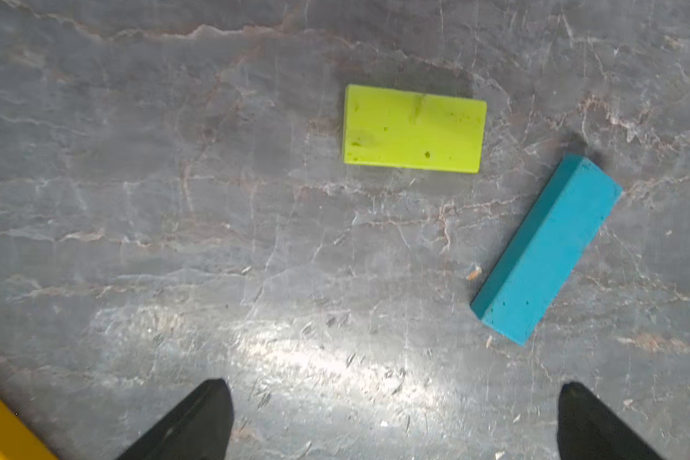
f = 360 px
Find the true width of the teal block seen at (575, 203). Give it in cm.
The teal block seen at (575, 203) is approximately 3.2 cm in width.
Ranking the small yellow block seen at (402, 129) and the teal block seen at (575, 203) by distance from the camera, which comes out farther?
Seen from the camera, of the small yellow block seen at (402, 129) and the teal block seen at (575, 203) the further one is the teal block.
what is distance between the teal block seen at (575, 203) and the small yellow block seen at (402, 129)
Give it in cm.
Measured point to point, the teal block seen at (575, 203) and the small yellow block seen at (402, 129) are 9.2 cm apart.
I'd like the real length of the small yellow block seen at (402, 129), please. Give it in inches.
The span of the small yellow block seen at (402, 129) along its longest direction is 2.4 in.
